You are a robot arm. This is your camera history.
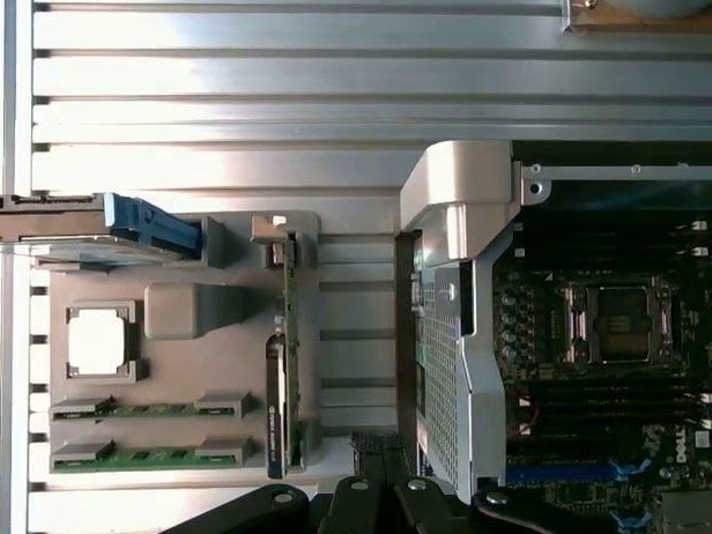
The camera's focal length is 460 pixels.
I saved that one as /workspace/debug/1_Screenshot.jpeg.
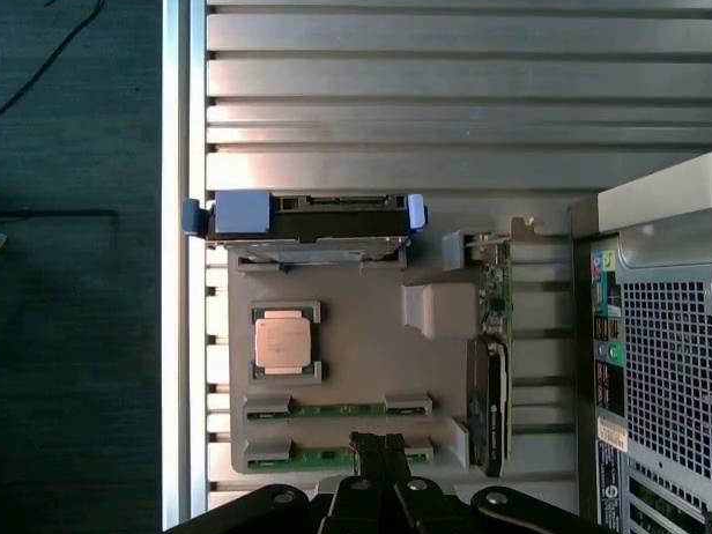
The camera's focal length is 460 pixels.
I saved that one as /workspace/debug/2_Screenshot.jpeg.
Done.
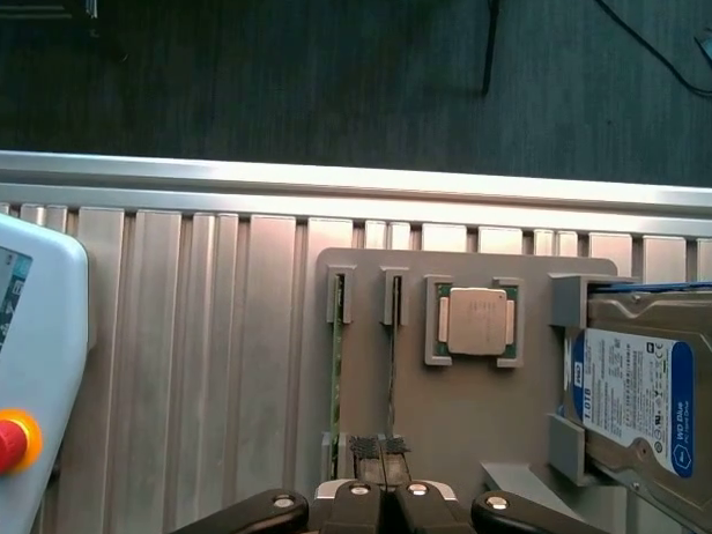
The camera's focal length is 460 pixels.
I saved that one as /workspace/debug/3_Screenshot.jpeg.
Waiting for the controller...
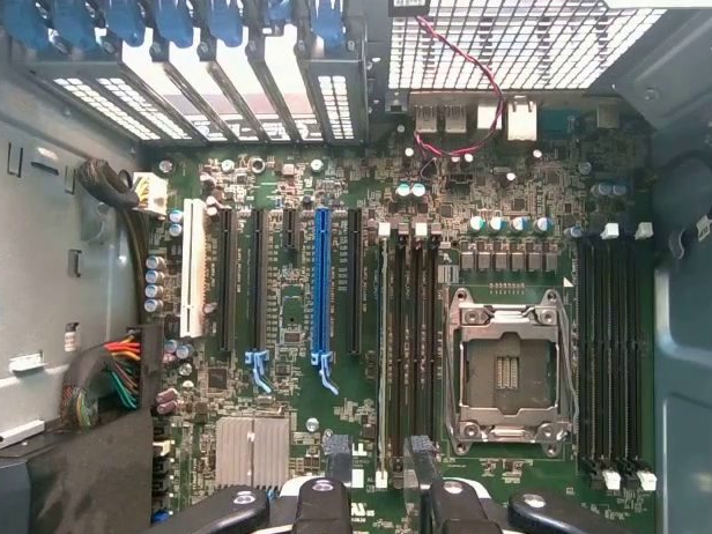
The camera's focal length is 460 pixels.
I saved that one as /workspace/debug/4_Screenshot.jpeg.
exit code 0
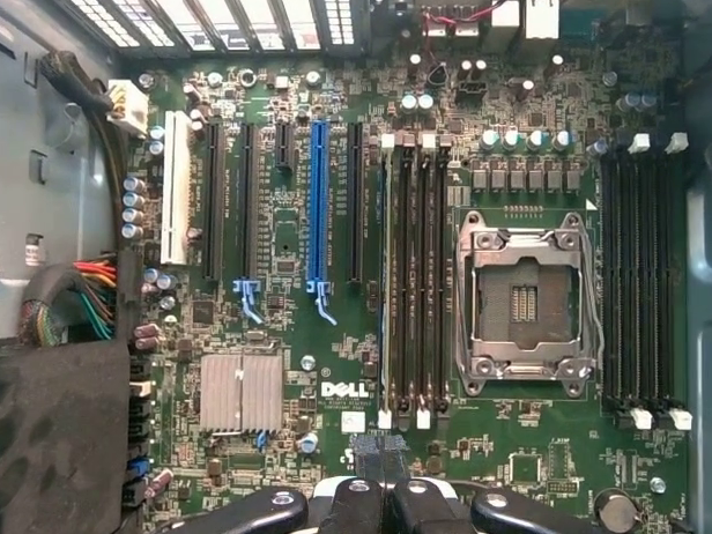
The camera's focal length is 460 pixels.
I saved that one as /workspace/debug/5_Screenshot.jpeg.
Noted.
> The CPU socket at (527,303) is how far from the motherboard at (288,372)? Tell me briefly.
About 14 centimeters apart.
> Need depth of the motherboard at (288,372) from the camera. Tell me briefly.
Looks like 26 centimeters.
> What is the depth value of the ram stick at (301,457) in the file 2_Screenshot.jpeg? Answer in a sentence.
I'd estimate 35 centimeters.
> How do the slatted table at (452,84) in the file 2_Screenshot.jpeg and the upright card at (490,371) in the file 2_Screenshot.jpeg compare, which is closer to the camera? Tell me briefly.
The upright card, it seems.
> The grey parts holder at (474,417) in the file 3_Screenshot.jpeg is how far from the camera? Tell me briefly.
Around 30 centimeters.
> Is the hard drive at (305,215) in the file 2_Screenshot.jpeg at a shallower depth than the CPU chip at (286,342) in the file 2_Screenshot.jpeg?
Yes
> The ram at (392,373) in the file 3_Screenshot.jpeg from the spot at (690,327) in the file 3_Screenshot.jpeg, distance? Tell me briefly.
About 16 centimeters apart.
